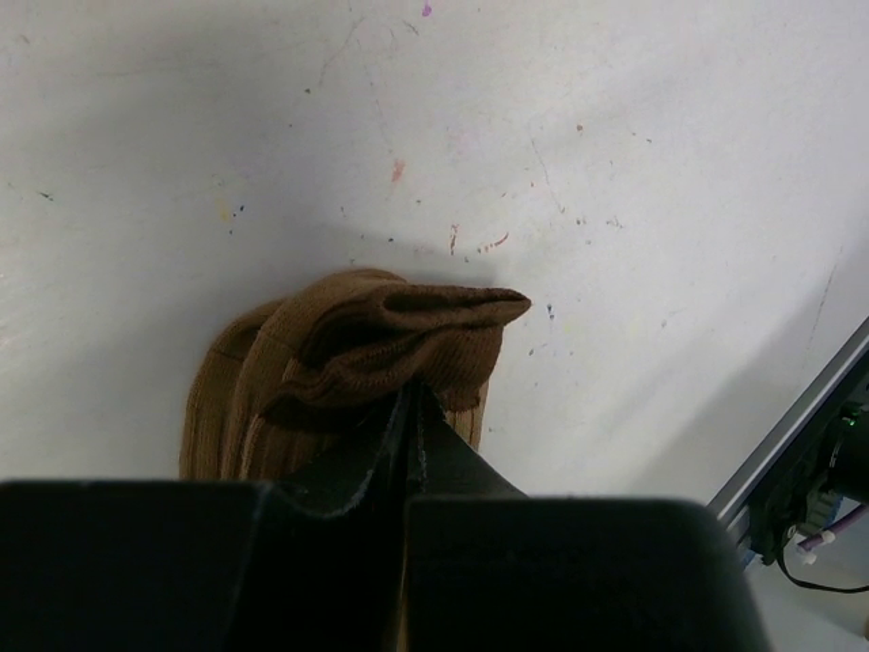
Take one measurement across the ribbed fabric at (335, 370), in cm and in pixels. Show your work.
True size ≈ 8.3 cm
Edge pixels: (190, 394), (499, 344)
Size in pixels = sqrt((499 - 190)^2 + (394 - 344)^2) = 313 px
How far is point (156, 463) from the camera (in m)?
0.13
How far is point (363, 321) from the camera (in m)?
0.13
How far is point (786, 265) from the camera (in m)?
0.30
